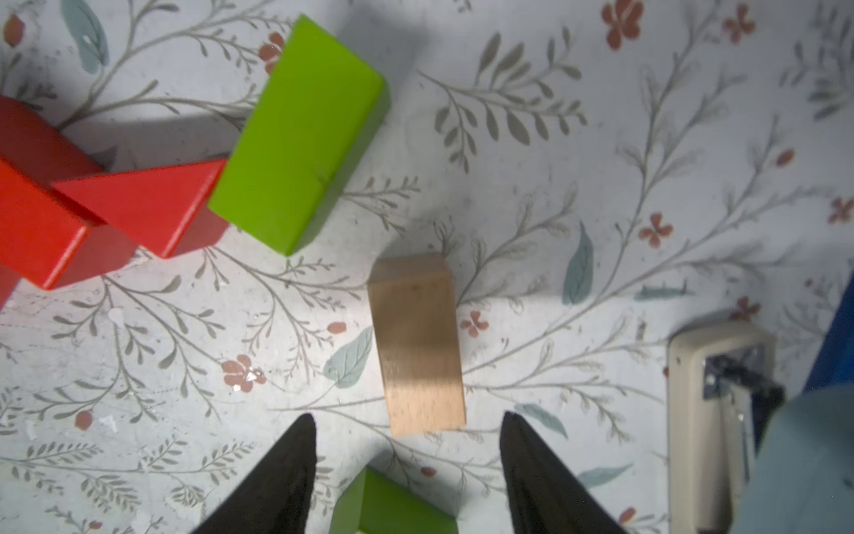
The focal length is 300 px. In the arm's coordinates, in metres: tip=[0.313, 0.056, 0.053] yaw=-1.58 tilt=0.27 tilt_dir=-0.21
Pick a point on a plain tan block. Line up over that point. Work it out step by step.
Plain tan block: pixel (418, 344)
Going straight down, the gripper lands at: (413, 396)
Error right in the image: about 0.002 m
Error up in the image: about 0.020 m
Image right, in the arm's axes = (cos(yaw), sin(yaw)) = (cos(-1.58), sin(-1.58)) = (-0.009, -1.000)
Image up, in the arm's axes = (-sin(yaw), cos(yaw)) = (1.000, -0.009)
Move = error right * image right + error up * image up = 0.002 * (-0.009, -1.000) + 0.020 * (1.000, -0.009) = (0.020, -0.002) m
Goal = tip + move = (0.313, 0.056) + (0.020, -0.002) = (0.333, 0.054) m
Distance to move = sqrt(0.020^2 + (-0.002)^2) = 0.02010 m
Lined up before the move (within 0.02 m)? 0.02010 >= 0.02, so no
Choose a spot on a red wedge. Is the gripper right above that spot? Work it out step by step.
Red wedge: pixel (147, 203)
Going straight down, the gripper lands at: (413, 396)
Error right in the image: about -0.085 m
Error up in the image: about 0.066 m
Image right, in the arm's axes = (cos(yaw), sin(yaw)) = (cos(-1.58), sin(-1.58)) = (-0.009, -1.000)
Image up, in the arm's axes = (-sin(yaw), cos(yaw)) = (1.000, -0.009)
Move = error right * image right + error up * image up = -0.085 * (-0.009, -1.000) + 0.066 * (1.000, -0.009) = (0.067, 0.084) m
Goal = tip + move = (0.313, 0.056) + (0.067, 0.084) = (0.380, 0.140) m
Distance to move = sqrt(0.067^2 + 0.084^2) = 0.107 m
Lined up (within 0.02 m)? 0.107 >= 0.02, so no
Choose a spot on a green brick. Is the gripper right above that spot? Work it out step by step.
Green brick: pixel (300, 134)
Going straight down, the gripper lands at: (413, 396)
Error right in the image: about -0.035 m
Error up in the image: about 0.086 m
Image right, in the arm's axes = (cos(yaw), sin(yaw)) = (cos(-1.58), sin(-1.58)) = (-0.009, -1.000)
Image up, in the arm's axes = (-sin(yaw), cos(yaw)) = (1.000, -0.009)
Move = error right * image right + error up * image up = -0.035 * (-0.009, -1.000) + 0.086 * (1.000, -0.009) = (0.086, 0.034) m
Goal = tip + move = (0.313, 0.056) + (0.086, 0.034) = (0.399, 0.090) m
Distance to move = sqrt(0.086^2 + 0.034^2) = 0.092 m
Lined up (within 0.02 m)? 0.092 >= 0.02, so no
